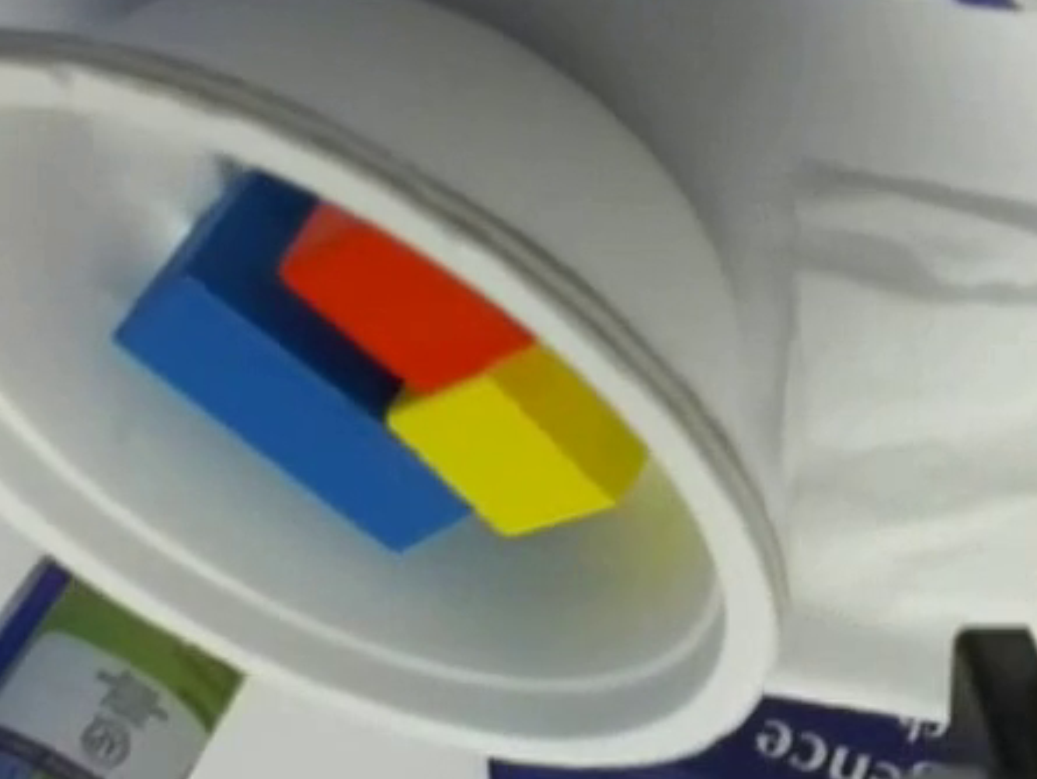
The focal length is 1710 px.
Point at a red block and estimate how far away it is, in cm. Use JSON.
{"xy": [420, 320], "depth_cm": 24.9}
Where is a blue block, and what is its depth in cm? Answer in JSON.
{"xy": [224, 332], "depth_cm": 27.0}
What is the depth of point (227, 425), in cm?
28.9
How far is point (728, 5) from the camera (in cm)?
23.3
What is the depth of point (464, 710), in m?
0.31
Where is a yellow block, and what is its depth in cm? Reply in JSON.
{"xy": [513, 432], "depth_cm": 26.1}
